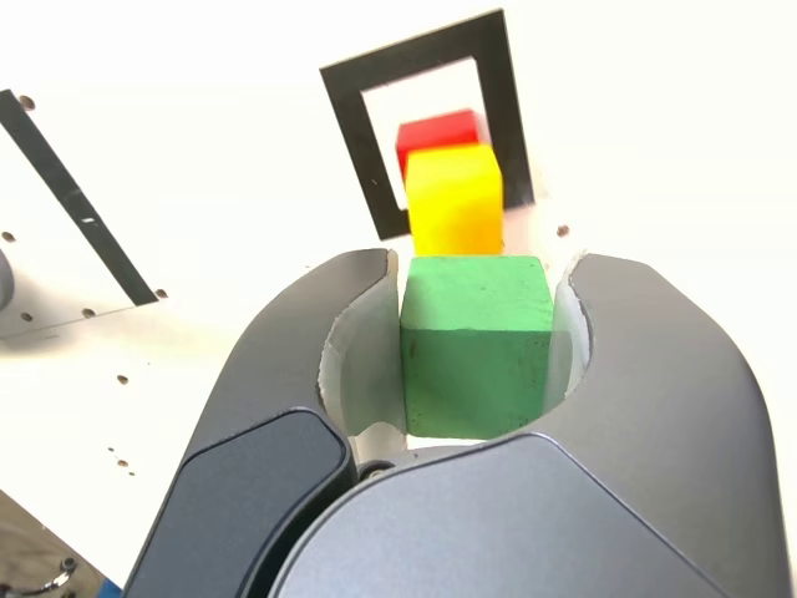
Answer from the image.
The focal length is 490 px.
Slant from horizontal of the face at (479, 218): 1 deg
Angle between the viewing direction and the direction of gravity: 34 deg
